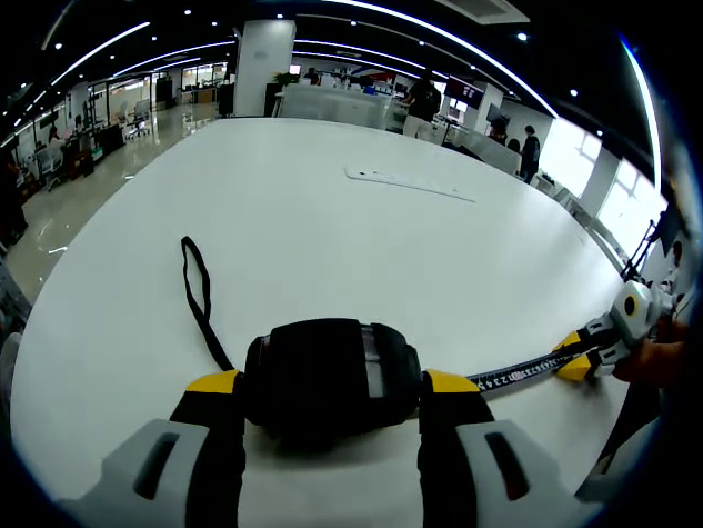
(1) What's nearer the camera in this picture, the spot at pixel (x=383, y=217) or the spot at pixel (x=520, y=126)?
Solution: spot at pixel (x=383, y=217)
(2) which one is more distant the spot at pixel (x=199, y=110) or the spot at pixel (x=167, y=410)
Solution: spot at pixel (x=199, y=110)
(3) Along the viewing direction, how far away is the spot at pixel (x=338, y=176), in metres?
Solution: 0.387
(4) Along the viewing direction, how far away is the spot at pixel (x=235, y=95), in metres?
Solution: 3.431
